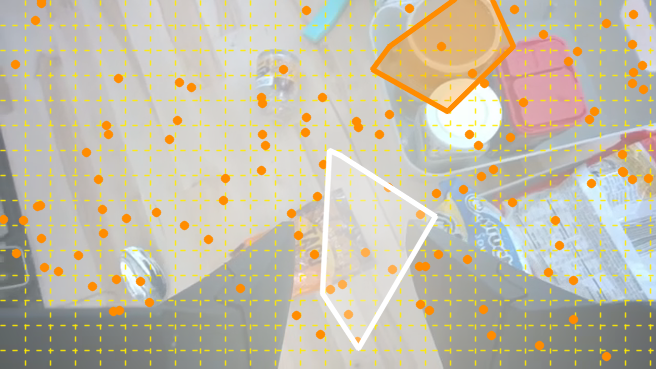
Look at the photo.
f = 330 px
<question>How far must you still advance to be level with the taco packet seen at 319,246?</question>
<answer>17.1 centimeters</answer>
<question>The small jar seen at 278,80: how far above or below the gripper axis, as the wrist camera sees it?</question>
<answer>up: 3.6 centimeters</answer>
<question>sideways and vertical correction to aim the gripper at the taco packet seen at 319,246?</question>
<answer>left: 1.6 centimeters, down: 10.8 centimeters</answer>
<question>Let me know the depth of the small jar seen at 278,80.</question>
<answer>30.1 centimeters</answer>
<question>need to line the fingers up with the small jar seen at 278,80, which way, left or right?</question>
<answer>left</answer>
